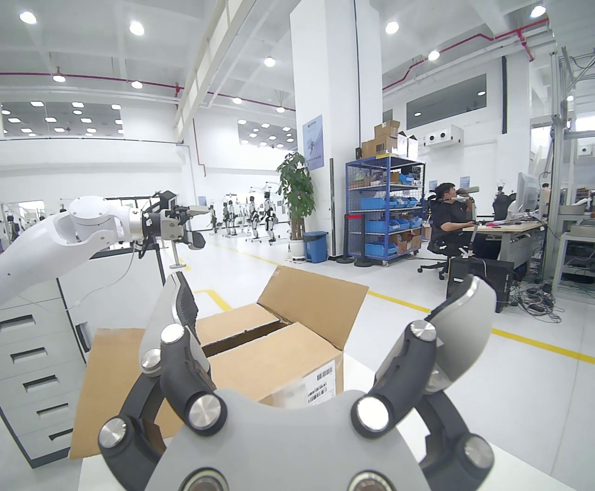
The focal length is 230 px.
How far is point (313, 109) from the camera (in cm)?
284.7
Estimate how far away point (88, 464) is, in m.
0.355
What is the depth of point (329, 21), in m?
2.430
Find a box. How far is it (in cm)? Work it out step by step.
Pixel: (389, 128)
Edges: (374, 130), (398, 128)
Span in the image = sqrt((398 - 374)^2 + (130 - 128)^2) = 24 px
Actual span ≈ 28.9 cm
Depth = focal length * actual span / span in the image = 230 * 28.9 / 24 = 277.0 cm
